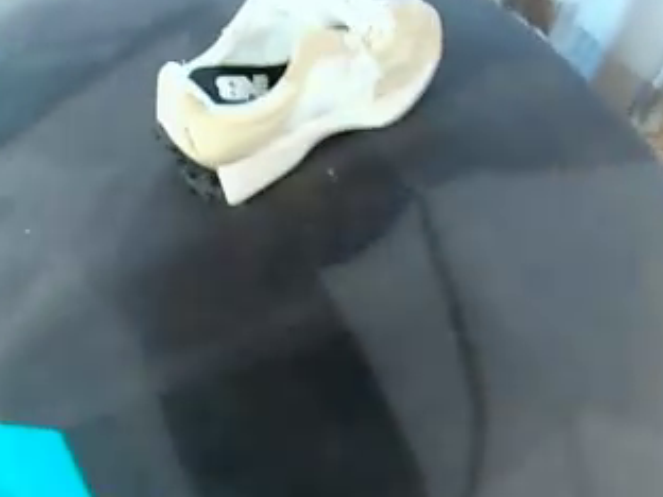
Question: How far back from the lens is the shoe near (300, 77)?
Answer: I'd estimate 12.4 inches.

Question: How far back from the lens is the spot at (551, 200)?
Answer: I'd estimate 14.6 inches.

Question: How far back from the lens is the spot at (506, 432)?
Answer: I'd estimate 11.5 inches.

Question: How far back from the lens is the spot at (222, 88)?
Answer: I'd estimate 12.4 inches.

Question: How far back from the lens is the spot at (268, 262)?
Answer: I'd estimate 13.7 inches.

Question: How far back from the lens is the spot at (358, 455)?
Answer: I'd estimate 11.4 inches.

